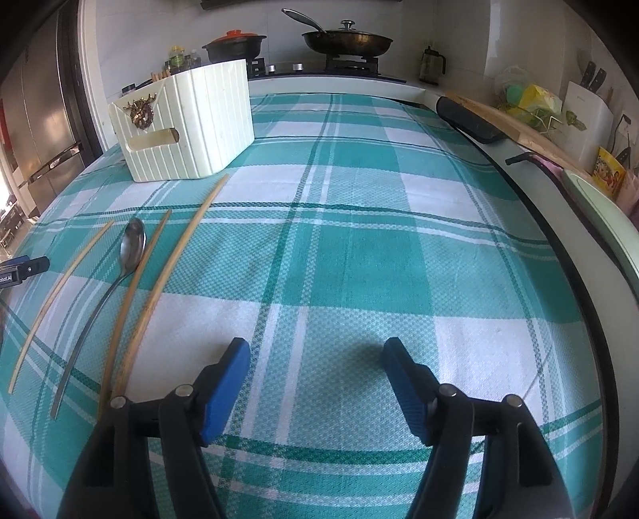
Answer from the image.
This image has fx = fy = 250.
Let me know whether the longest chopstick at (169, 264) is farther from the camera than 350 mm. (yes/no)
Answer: no
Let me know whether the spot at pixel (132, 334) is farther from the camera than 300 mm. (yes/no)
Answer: no
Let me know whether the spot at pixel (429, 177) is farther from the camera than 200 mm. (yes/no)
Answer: yes
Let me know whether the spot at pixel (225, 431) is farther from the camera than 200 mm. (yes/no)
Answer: no
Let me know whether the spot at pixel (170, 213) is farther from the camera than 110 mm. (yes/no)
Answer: yes
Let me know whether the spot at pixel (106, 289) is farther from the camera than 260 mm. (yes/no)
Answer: no
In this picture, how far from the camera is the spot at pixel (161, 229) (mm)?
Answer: 186
